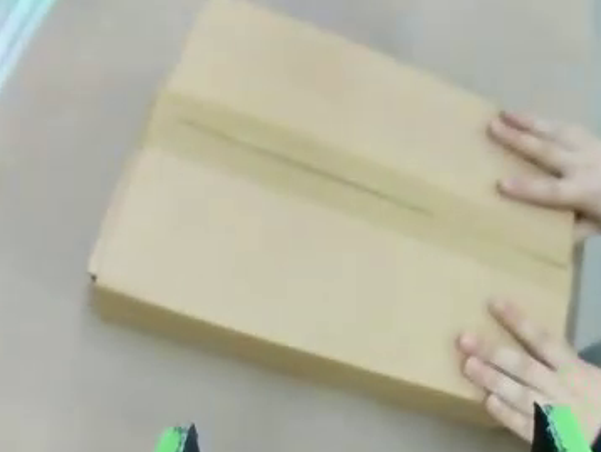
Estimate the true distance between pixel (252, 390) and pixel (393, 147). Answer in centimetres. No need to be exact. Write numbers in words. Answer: Twenty-two centimetres.
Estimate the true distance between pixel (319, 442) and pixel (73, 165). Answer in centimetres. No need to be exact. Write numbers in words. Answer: Thirty-one centimetres.
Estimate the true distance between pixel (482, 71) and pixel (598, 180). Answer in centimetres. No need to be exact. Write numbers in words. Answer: Twenty-three centimetres.
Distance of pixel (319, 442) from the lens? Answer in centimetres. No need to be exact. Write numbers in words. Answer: Forty-seven centimetres.
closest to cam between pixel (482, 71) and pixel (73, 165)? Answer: Pixel (73, 165).
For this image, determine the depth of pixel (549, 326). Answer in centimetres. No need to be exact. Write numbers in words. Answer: Forty-four centimetres.
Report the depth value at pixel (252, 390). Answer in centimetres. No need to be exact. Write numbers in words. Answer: Forty-seven centimetres.
